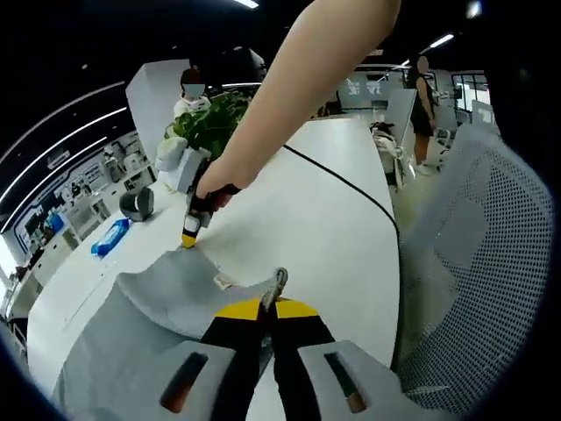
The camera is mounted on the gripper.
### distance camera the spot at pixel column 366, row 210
Approx. 30.8cm

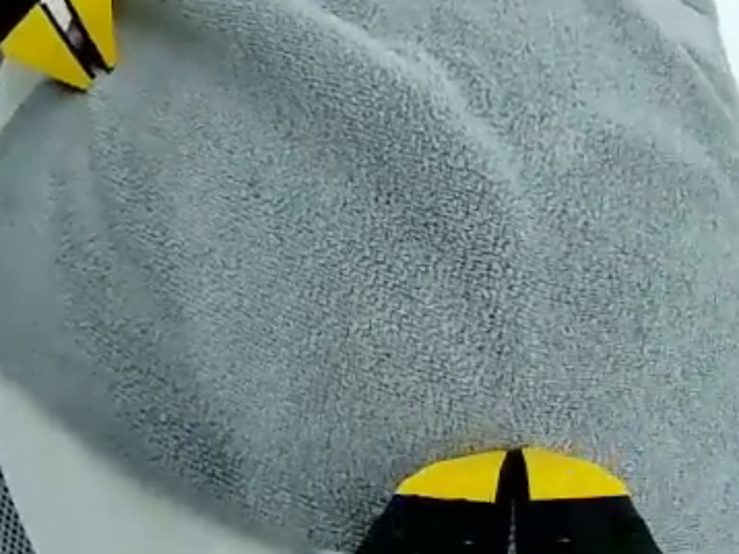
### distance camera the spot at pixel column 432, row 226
Approx. 12.5cm

